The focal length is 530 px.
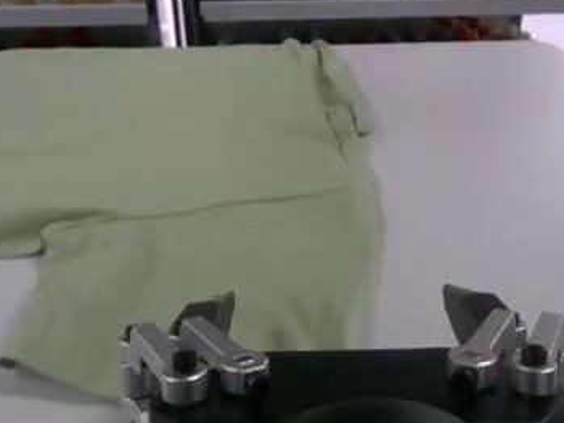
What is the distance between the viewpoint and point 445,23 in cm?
135.1

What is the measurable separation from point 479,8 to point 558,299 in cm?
103.6

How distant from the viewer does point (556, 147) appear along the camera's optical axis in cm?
40.9

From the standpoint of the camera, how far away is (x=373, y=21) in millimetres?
1364

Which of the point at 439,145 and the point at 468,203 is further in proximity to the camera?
the point at 439,145

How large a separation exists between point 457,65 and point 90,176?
398mm

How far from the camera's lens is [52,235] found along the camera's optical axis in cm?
32.7

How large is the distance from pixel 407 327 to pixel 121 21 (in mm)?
1007

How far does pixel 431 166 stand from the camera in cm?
38.8

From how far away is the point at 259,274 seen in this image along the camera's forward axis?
0.29 m

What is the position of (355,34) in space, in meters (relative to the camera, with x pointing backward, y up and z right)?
(-1.364, 0.463, 0.195)

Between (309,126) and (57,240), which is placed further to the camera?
(309,126)

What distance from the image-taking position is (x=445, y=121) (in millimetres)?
451

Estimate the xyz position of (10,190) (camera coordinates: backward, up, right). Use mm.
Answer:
(-366, 14, -178)

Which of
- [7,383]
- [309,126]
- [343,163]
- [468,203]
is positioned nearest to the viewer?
[7,383]

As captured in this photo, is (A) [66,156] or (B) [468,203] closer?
(B) [468,203]

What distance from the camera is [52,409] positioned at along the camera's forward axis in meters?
0.23

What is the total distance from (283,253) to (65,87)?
31.6cm

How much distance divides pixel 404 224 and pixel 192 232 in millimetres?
130

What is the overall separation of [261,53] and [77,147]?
249 mm

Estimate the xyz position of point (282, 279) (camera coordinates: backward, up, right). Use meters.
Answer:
(-0.291, -0.036, 0.001)

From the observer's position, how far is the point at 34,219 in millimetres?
341

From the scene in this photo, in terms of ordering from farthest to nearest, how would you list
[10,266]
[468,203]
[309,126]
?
[309,126]
[468,203]
[10,266]
